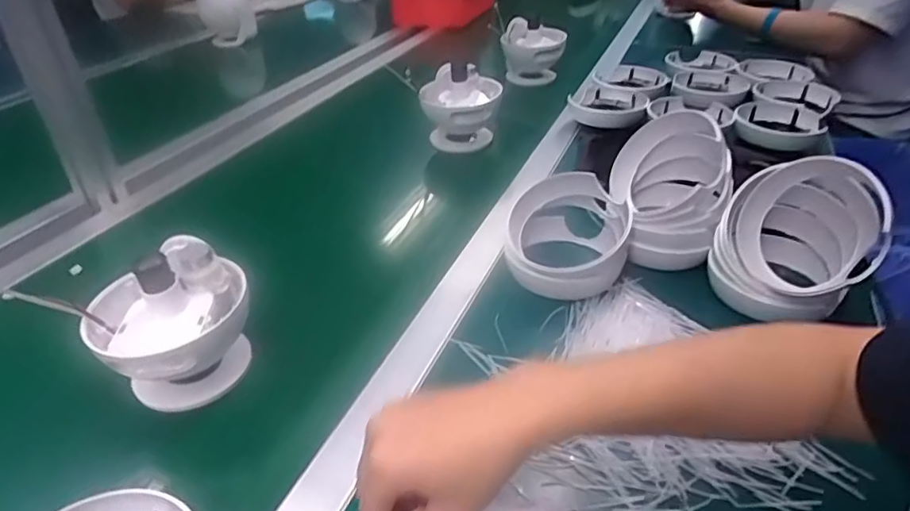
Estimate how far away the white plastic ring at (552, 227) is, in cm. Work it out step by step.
Edges: (505, 235), (629, 235)
Actual span: about 12.3 cm
Apparent span = 629 - 505 = 124 px
Focal length: about 580 px
Distance from the camera = focal length * actual span / apparent span = 580 * 12.3 / 124 = 57.5 cm
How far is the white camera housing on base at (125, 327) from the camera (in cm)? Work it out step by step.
Edges: (1, 296), (249, 294)
Actual span: about 19.9 cm
Apparent span = sqrt((249 - 1)^2 + (296 - 294)^2) = 248 px
Distance from the camera = focal length * actual span / apparent span = 580 * 19.9 / 248 = 46.5 cm
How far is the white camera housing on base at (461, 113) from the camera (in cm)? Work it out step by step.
Edges: (450, 62), (450, 153)
Actual span: about 13.3 cm
Apparent span = 153 - 62 = 91 px
Distance from the camera = focal length * actual span / apparent span = 580 * 13.3 / 91 = 84.8 cm
